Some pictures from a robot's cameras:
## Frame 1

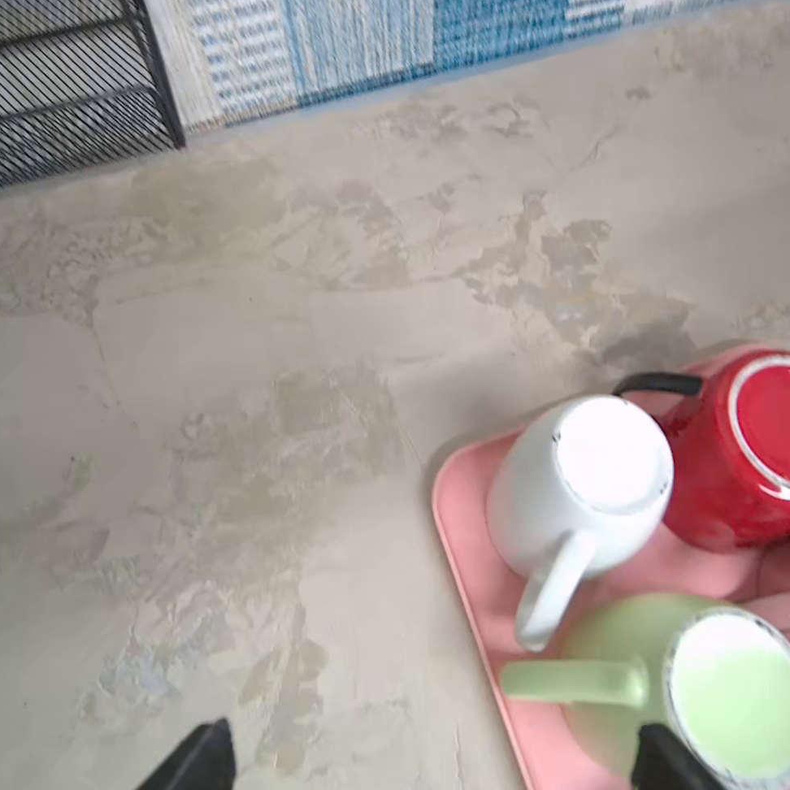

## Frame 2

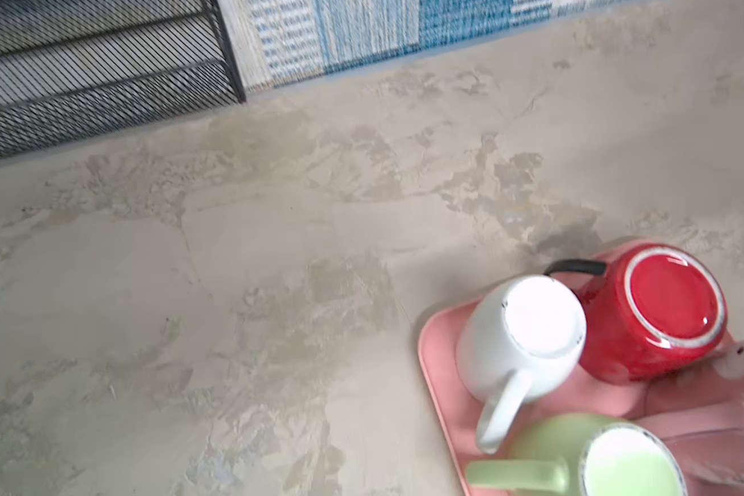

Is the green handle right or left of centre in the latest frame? Right.
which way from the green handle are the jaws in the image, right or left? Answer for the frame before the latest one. Left.
